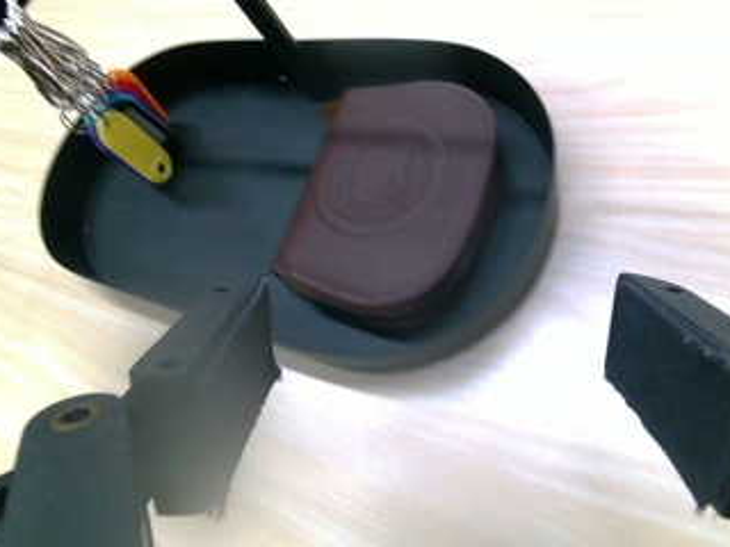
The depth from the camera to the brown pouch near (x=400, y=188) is 0.210 meters.
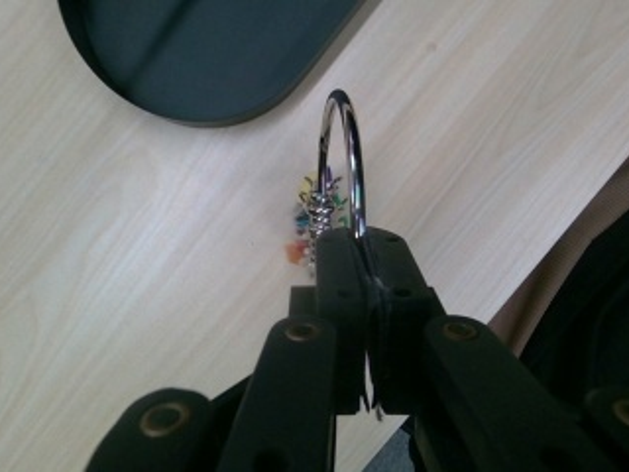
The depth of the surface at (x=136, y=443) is 0.051 meters.
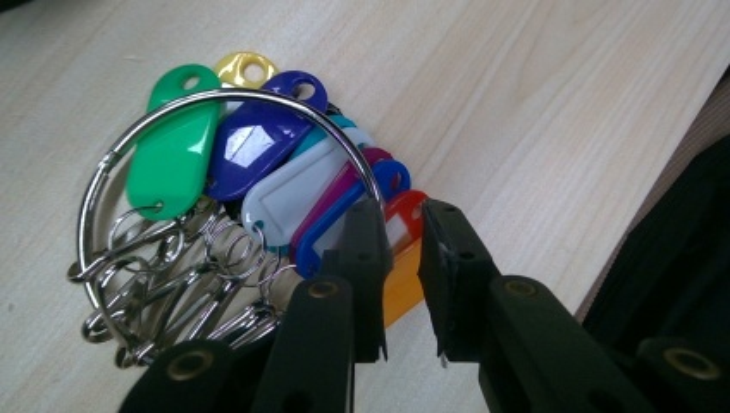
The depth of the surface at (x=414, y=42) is 0.129 meters.
